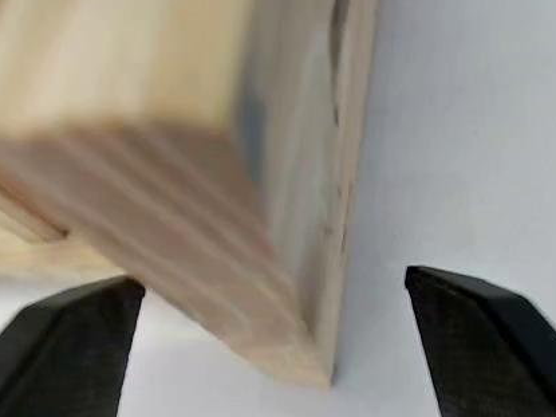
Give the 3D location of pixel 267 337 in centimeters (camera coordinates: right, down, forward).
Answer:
(-0.3, 3.4, 10.4)

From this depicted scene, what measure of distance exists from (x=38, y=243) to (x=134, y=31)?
17.8 cm

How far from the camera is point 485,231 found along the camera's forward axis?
0.164 metres

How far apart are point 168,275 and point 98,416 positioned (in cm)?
3.1

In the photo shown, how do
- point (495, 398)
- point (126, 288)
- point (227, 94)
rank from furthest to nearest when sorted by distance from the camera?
point (126, 288) > point (495, 398) > point (227, 94)

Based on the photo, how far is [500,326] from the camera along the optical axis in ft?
0.212

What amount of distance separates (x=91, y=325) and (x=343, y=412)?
4.27 inches

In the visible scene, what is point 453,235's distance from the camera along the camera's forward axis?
166 mm

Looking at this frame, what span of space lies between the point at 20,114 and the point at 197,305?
53 millimetres

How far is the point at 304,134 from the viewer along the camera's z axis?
0.071 metres

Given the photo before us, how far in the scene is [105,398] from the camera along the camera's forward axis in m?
0.074

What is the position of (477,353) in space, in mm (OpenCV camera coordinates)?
(34, 25, 69)

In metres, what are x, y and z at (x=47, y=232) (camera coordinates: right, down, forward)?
(-0.108, 0.011, 0.184)

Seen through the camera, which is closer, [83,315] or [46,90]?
[46,90]

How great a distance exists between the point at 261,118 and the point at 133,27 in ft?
0.056

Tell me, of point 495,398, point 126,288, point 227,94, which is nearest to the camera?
point 227,94

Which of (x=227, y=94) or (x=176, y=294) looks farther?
(x=176, y=294)

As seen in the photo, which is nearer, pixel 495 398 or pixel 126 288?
pixel 495 398

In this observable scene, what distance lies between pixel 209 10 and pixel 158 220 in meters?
0.027

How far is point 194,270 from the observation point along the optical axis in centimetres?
7.0

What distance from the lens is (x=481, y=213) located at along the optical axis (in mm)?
169

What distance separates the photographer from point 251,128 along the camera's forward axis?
1.89 inches

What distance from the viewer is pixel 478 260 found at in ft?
0.521
